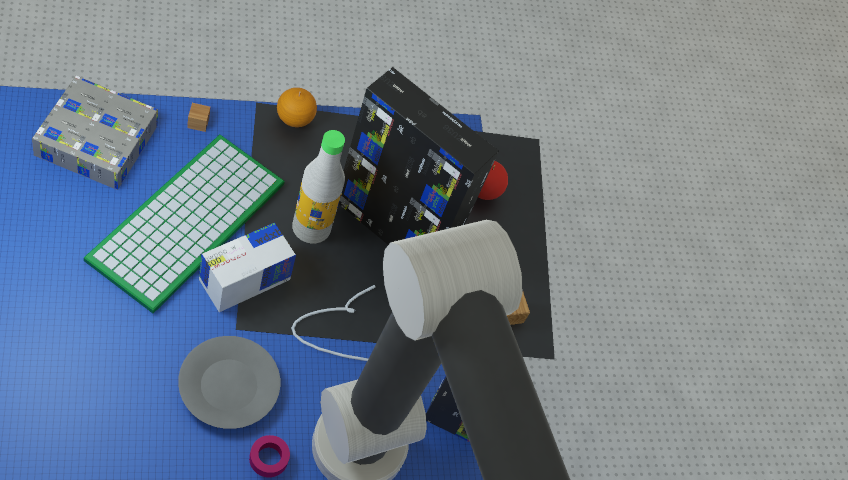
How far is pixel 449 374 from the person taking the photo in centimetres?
112.4

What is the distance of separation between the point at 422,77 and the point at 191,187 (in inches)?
49.94

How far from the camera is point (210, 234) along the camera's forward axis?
1.72 m

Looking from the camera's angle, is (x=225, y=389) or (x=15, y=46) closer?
(x=225, y=389)

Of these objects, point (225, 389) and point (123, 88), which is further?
point (123, 88)

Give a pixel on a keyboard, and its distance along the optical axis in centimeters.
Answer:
(184, 223), 172.1 centimeters

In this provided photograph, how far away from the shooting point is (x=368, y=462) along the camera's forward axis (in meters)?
1.56

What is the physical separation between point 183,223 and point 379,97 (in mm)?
370

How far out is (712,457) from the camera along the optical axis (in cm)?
254.7

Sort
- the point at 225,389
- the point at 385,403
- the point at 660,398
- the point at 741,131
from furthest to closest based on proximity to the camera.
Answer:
1. the point at 741,131
2. the point at 660,398
3. the point at 225,389
4. the point at 385,403

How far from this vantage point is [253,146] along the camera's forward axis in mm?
1840

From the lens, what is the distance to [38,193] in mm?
1715

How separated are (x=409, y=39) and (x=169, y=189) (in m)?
1.36

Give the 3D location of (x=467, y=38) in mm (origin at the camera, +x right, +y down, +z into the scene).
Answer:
(114, -527, 3032)

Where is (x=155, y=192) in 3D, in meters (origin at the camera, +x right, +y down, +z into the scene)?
(-0.404, -0.071, 1.744)

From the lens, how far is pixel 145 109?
5.834 ft

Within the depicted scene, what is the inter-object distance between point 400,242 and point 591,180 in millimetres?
1790

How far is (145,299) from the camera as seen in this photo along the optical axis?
5.405ft
